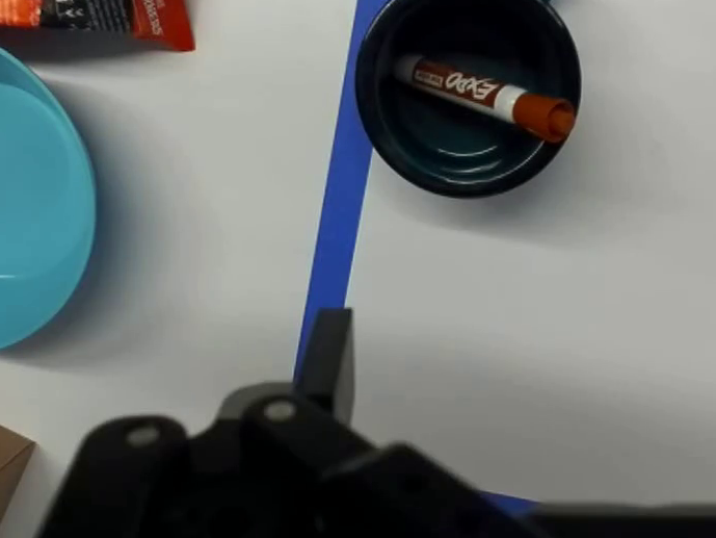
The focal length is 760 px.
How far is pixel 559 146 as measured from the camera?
34.4 cm

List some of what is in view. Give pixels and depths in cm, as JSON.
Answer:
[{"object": "slim orange-capped marker", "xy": [484, 94], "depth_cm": 35.4}]

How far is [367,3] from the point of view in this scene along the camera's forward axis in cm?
42.5

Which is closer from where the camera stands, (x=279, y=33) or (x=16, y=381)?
(x=279, y=33)

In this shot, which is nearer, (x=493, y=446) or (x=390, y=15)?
(x=390, y=15)

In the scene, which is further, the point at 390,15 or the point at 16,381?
the point at 16,381

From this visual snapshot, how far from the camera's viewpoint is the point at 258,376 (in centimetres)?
48.5

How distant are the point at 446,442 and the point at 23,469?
27.7cm

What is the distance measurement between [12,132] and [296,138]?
0.17m

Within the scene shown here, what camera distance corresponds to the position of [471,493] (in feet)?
0.30

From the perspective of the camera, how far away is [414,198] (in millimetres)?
447

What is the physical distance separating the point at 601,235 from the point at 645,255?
0.096 ft

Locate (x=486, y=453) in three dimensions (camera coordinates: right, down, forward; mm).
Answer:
(82, 117, 482)

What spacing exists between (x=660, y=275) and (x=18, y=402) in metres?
0.41

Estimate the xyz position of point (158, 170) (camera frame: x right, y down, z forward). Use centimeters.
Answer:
(-11.8, -5.9, 46.1)

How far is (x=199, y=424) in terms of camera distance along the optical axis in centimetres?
49.8

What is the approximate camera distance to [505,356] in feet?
1.52

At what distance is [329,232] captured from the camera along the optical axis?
0.46 metres
